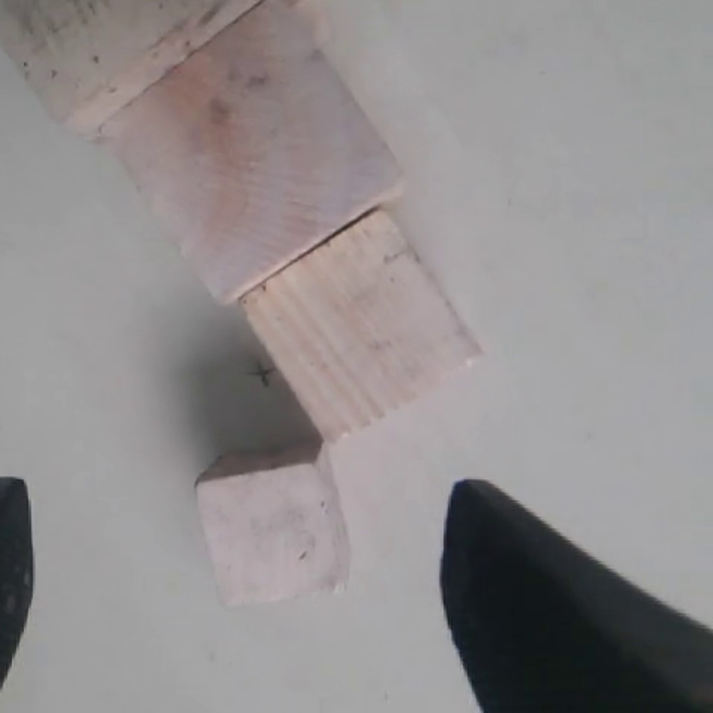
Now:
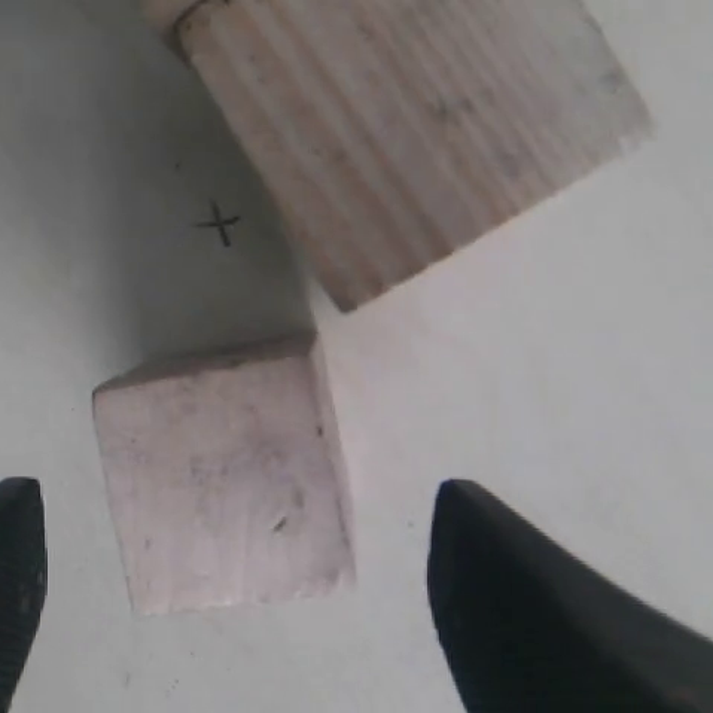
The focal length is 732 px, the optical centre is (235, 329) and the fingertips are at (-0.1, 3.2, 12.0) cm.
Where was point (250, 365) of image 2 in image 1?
[282, 468]
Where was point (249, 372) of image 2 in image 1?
[281, 472]
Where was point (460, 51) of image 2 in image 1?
[383, 317]
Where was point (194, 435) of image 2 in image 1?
[252, 507]
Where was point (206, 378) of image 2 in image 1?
[257, 476]
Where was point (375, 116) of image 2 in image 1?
[342, 348]
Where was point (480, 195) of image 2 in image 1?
[396, 387]
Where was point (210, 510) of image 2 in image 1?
[262, 548]
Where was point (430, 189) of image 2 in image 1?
[372, 384]
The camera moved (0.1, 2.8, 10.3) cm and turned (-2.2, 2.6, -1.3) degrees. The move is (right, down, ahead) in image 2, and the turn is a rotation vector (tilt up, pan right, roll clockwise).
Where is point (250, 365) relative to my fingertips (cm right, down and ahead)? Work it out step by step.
Match in image 1: (282, 468)
Lens distortion: small
Without the rotation = (282, 468) rotated by (2.2, -2.6, 1.3) degrees = (246, 439)
Parallax in y = 439 - 365 = 74 px
Pixels from centre = 439 - 329 = 110 px
Depth = (focal length * move down - pixels from centre * move ahead) / parallax = (732 * 2.8 - 110 * 10.3) / 74 = (2049.6 - 1133) / 74 = 916.6 / 74 = 12.4 cm
Right of the camera = (x - centre x) * depth / focal length = (250 - 235) * 12.4 / 732 = 0.3 cm
Down from the camera = (y - centre y) * depth / focal length = (365 - 329) * 12.4 / 732 = 0.6 cm
From the fingertips = (right, down, depth) - fingertips = (0.3, 0.6, 12.4) - (-0.1, 3.2, 12.0) = (0.4, -2.6, 0.4) cm
If I closed now, would that point be between the fingertips? no
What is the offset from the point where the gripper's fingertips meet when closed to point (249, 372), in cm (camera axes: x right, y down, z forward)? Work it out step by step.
Match in image 1: (281, 472)
Lens distortion: small
Without the rotation = (281, 472) rotated by (2.2, -2.6, 1.3) degrees = (245, 443)
Parallax in y = 443 - 372 = 71 px
Pixels from centre = 443 - 329 = 114 px
Depth = (focal length * move down - pixels from centre * move ahead) / parallax = (732 * 2.8 - 114 * 10.3) / 71 = (2049.6 - 1174.2) / 71 = 875.4 / 71 = 12.3 cm
Right of the camera = (x - centre x) * depth / focal length = (249 - 235) * 12.3 / 732 = 0.2 cm
Down from the camera = (y - centre y) * depth / focal length = (372 - 329) * 12.3 / 732 = 0.7 cm
From the fingertips = (right, down, depth) - fingertips = (0.2, 0.7, 12.3) - (-0.1, 3.2, 12.0) = (0.3, -2.5, 0.3) cm
If I closed now, would that point be between the fingertips? no
